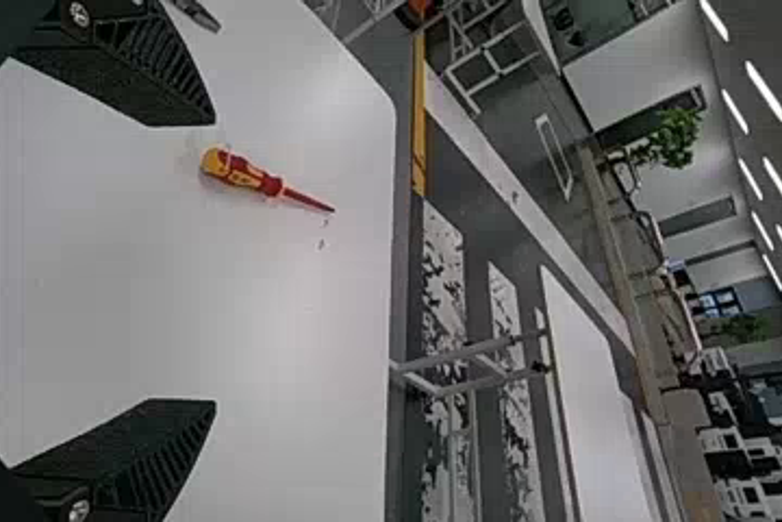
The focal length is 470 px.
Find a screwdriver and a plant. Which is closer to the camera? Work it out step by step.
Screwdriver: at (224, 166), depth ≈ 47.5 cm
Plant: at (667, 146), depth ≈ 766.1 cm
Depths: 47.5 < 766.1
Closer: screwdriver
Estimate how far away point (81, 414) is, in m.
0.325
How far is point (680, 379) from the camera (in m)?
6.156
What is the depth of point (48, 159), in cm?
36.6
